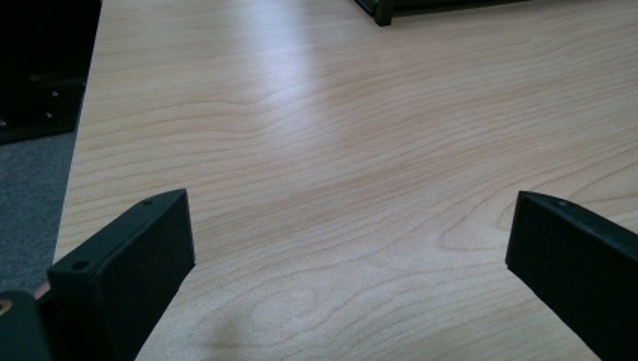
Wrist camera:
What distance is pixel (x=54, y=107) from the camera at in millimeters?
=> 1111
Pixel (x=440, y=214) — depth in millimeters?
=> 143
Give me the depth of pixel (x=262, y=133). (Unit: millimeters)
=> 174
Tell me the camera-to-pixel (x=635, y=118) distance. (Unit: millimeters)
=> 188
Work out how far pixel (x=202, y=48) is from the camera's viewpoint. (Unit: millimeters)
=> 230
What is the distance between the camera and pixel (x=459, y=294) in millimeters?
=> 120
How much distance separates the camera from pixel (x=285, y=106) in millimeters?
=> 190
